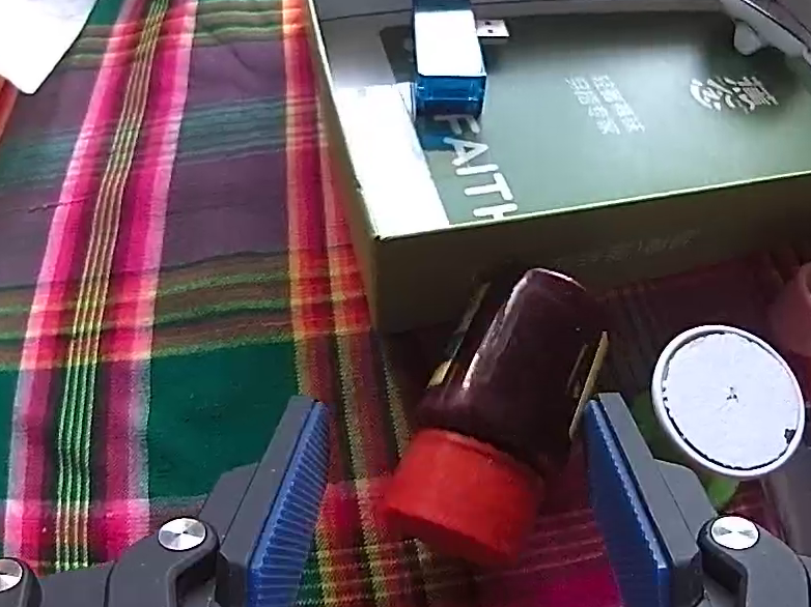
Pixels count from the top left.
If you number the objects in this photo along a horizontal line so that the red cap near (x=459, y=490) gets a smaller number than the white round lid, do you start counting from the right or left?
left
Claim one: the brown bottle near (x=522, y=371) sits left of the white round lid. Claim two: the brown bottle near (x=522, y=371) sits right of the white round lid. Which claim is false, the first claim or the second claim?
the second claim
